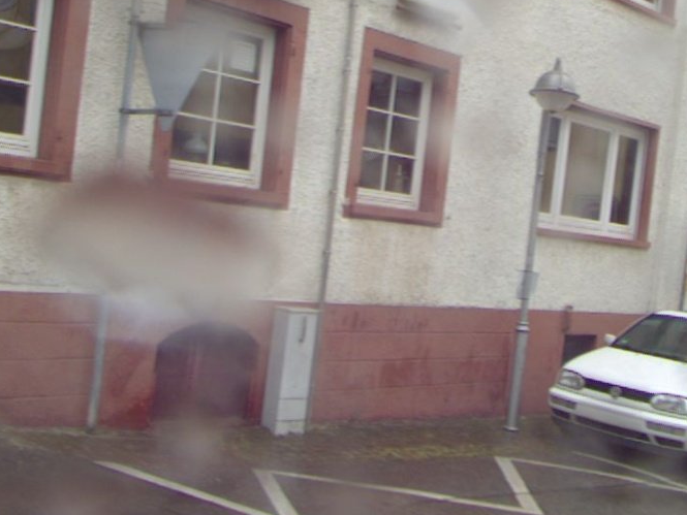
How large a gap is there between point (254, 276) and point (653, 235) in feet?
21.4

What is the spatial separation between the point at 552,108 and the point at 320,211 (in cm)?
265

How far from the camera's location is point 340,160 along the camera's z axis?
8.74 meters

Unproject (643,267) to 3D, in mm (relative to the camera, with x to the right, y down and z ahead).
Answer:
(3779, 124, 12740)

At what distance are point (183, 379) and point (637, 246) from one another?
6750 millimetres

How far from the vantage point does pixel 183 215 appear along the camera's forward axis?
25.5 ft

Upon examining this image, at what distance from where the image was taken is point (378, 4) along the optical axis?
29.5 ft

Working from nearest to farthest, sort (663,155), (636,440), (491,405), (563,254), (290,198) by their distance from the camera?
1. (290,198)
2. (636,440)
3. (491,405)
4. (563,254)
5. (663,155)

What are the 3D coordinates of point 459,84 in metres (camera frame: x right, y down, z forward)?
(1.13, -1.63, 9.87)

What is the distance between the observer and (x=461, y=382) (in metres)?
10.3

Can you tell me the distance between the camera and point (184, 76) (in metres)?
6.95

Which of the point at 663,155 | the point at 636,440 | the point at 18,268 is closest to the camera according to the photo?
the point at 18,268

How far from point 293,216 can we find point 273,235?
271 millimetres

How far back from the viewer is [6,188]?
6783 millimetres

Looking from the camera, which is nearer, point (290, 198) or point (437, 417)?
point (290, 198)

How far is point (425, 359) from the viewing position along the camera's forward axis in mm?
9914

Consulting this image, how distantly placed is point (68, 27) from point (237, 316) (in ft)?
8.34

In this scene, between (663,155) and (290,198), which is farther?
(663,155)

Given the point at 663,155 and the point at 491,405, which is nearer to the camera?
the point at 491,405

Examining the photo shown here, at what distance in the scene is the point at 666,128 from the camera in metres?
12.8

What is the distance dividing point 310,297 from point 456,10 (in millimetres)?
3018

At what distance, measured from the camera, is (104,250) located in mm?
7358

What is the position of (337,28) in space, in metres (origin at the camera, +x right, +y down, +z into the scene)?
(-0.05, -1.89, 8.69)
